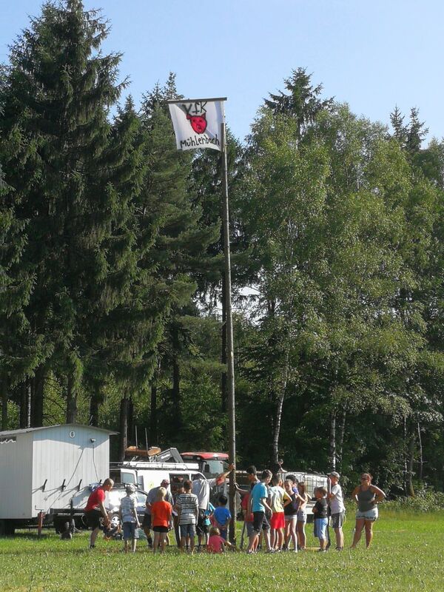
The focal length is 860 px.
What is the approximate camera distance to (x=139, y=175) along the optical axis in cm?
3512

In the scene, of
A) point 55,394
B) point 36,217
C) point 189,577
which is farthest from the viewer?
point 55,394

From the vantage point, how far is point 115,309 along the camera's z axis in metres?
34.2

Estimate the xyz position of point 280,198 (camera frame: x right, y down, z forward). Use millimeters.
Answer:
(2644, -4429, 39312)

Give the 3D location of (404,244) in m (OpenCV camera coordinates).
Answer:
(9.08, -2.56, 43.00)

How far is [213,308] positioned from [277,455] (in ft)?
33.9

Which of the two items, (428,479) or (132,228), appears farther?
(428,479)

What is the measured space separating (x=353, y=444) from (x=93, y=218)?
1777 centimetres

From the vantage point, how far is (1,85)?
1389 inches

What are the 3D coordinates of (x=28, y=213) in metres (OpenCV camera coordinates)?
(-7.60, -3.24, 33.91)

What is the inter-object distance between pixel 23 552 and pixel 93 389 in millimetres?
14626

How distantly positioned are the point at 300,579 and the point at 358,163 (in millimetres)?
31599

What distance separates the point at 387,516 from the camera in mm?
37062

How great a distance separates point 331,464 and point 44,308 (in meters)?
14.7

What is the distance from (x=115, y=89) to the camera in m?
34.8

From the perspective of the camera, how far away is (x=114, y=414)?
2328 inches

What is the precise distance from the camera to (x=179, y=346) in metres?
41.8

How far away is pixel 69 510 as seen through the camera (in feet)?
80.1

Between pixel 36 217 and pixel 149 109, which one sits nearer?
pixel 36 217

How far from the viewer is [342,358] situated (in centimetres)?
3822

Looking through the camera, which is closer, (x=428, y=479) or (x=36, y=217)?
(x=36, y=217)

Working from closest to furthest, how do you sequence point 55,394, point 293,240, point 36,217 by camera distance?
point 36,217 < point 293,240 < point 55,394

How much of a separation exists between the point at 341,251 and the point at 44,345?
14.4 metres
